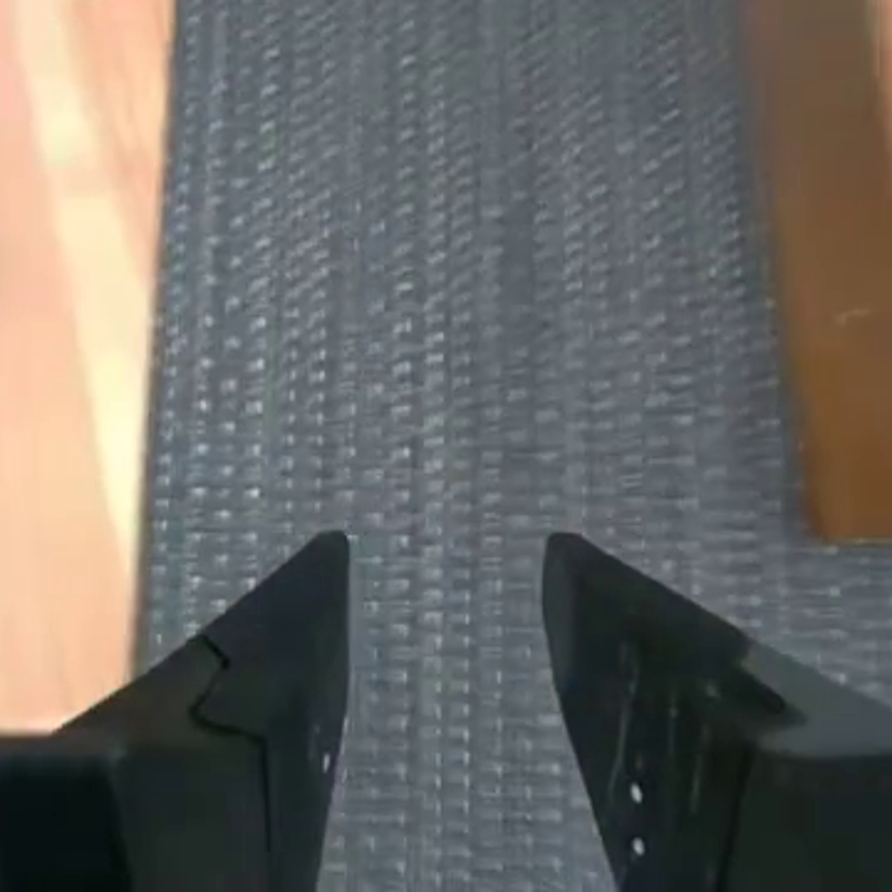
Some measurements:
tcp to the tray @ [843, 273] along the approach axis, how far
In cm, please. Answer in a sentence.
The fingertips would draw even with the tray @ [843, 273] after a forward move of 9.1 cm.
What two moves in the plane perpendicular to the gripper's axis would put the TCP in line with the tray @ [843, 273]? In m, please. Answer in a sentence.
Aligning the claw with the tray @ [843, 273] in the gripper frame takes 0.095 m to the right and 0.029 m up.
